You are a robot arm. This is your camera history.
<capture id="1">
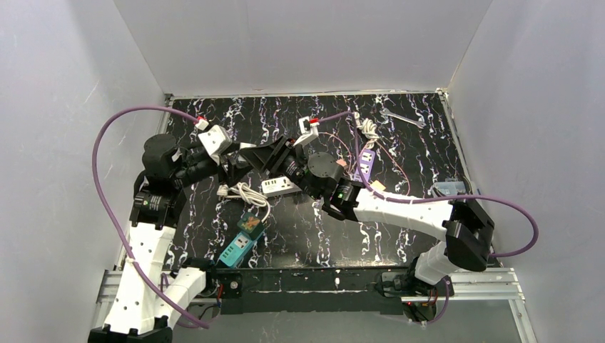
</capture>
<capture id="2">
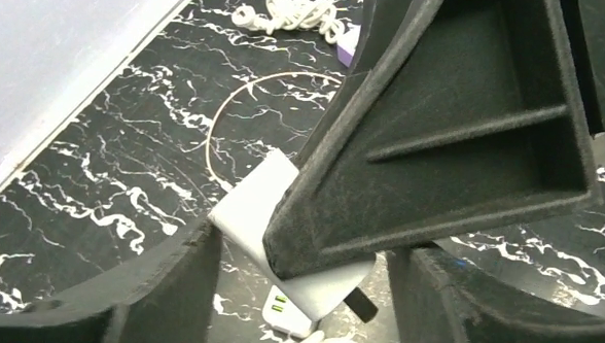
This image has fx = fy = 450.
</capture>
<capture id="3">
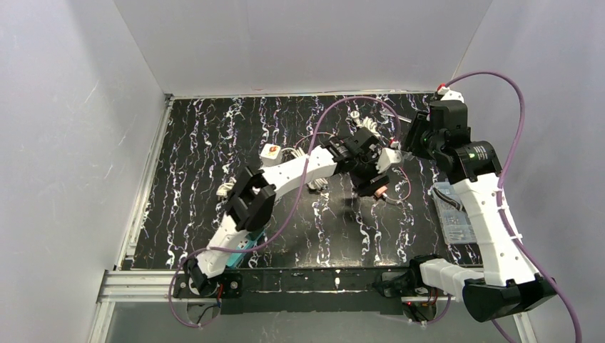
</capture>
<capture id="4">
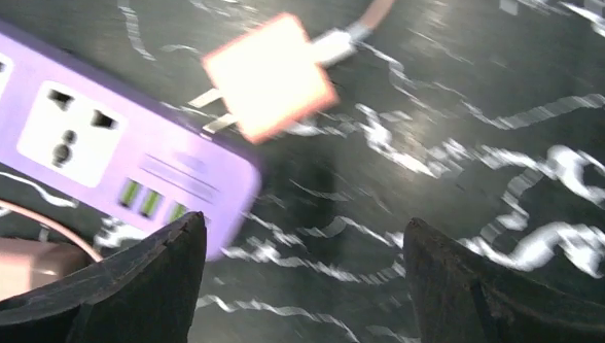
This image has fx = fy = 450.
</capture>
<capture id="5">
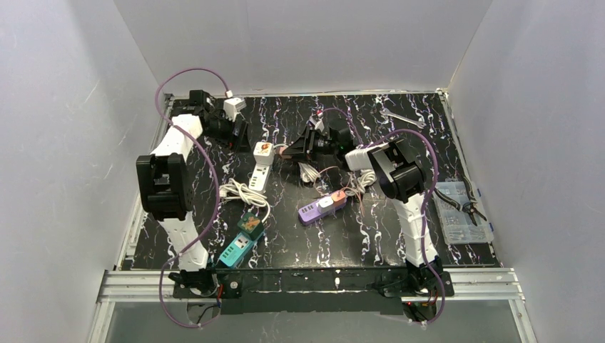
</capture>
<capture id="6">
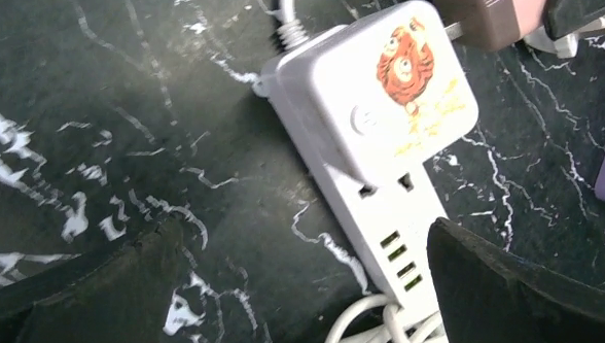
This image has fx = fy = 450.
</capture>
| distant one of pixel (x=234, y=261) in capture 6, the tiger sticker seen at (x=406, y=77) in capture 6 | Pixel (x=234, y=261) in capture 6 |
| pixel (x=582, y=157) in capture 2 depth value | 0.103 m |
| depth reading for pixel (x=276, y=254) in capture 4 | 0.227 m |
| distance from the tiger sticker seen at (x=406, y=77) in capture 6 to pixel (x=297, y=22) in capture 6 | 0.088 m |
